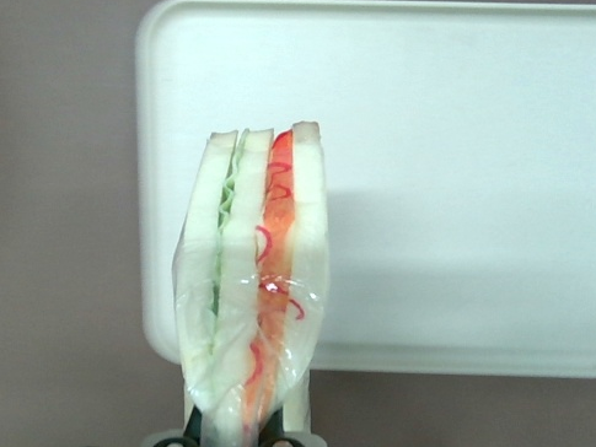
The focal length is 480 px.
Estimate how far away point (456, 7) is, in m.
0.32
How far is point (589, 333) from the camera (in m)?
0.36
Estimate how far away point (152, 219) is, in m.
0.36
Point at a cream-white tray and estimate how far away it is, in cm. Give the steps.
Location: (472, 178)
Edges: (397, 371), (404, 2)
Span in pixels = sqrt((404 - 397)^2 + (371 - 2)^2) = 369 px
True span: about 27.0 cm
Depth = focal length * true span / span in pixels = 480 * 27.0 / 369 = 35.1 cm
